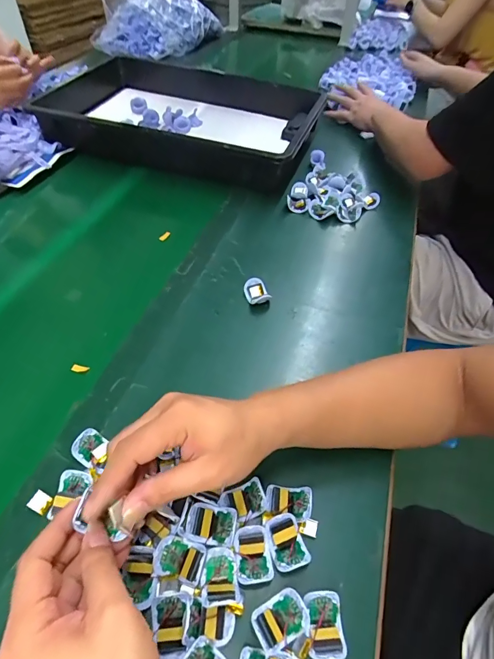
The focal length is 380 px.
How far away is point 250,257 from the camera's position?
58.7cm

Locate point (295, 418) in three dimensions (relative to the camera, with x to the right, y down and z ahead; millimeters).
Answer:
(41, 76, 320)

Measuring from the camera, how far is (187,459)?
0.281 m

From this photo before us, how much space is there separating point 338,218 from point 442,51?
3.295ft

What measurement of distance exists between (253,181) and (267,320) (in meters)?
0.323

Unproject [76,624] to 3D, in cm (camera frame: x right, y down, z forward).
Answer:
(-9.6, 16.7, 21.4)

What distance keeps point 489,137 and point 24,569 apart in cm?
80.5

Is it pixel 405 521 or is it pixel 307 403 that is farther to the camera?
pixel 405 521

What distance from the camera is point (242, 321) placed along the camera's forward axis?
1.674ft

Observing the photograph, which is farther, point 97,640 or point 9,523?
point 9,523

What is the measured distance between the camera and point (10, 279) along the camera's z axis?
0.747 m

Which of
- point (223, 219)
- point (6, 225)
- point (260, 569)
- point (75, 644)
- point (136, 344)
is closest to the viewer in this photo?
point (75, 644)

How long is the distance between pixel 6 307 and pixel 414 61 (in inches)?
46.81

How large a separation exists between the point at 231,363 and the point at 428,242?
1.867ft

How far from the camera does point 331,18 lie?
1293mm

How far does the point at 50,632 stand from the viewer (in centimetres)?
20.8

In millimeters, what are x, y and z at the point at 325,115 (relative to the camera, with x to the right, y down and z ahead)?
(195, -535, 945)

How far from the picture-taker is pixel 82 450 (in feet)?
1.206

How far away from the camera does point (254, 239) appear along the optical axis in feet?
2.046

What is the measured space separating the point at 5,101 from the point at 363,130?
2.657ft

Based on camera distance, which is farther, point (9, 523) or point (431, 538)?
point (431, 538)

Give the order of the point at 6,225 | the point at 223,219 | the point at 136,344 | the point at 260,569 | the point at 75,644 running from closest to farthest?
the point at 75,644, the point at 260,569, the point at 136,344, the point at 223,219, the point at 6,225

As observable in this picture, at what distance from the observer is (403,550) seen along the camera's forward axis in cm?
50.3
